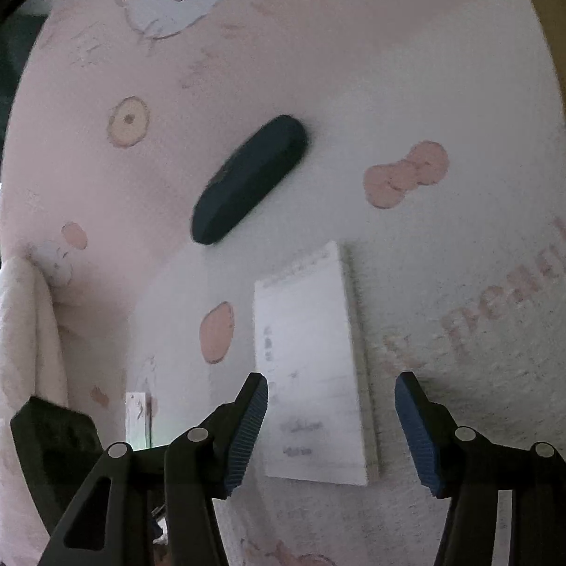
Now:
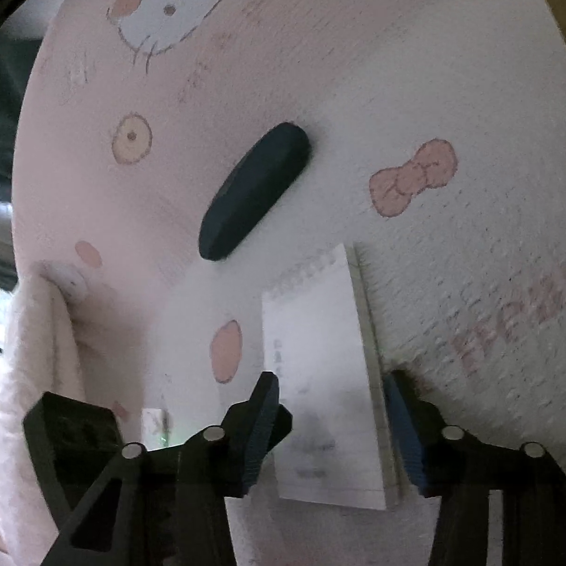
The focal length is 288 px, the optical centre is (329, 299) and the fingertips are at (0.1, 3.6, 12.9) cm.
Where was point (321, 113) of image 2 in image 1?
[321, 109]
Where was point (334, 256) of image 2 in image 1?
[327, 251]
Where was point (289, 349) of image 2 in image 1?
[280, 336]
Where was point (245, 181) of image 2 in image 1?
[241, 169]
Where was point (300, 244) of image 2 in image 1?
[295, 230]
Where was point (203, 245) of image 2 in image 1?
[195, 230]
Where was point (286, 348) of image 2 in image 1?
[277, 335]
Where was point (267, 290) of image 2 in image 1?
[259, 278]
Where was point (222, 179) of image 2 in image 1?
[218, 166]
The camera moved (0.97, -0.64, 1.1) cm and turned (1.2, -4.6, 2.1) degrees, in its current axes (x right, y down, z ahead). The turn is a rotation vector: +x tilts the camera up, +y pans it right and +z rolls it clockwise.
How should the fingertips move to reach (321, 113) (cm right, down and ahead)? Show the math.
Same point in image 1: (321, 109)
Lens distortion: too large to triangulate
Depth by eye ≈ 20.6 cm
Right of the camera ≈ -0.6 cm
Down from the camera ≈ -15.7 cm
From the fingertips = (right, down, depth) - fingertips = (-0.6, -15.7, 20.6) - (0.1, 3.6, 12.9) = (-0.7, -19.3, 7.7) cm
If I closed now, would that point be between the fingertips? no
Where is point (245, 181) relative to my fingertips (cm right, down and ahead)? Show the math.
Same point in image 1: (241, 169)
Lens distortion: too large to triangulate
Depth by eye ≈ 20.6 cm
Right of the camera ≈ -6.6 cm
Down from the camera ≈ -9.3 cm
From the fingertips = (right, down, depth) - fingertips = (-6.6, -9.3, 20.6) - (0.1, 3.6, 12.9) = (-6.7, -12.9, 7.7) cm
If I closed now, would that point be between the fingertips? no
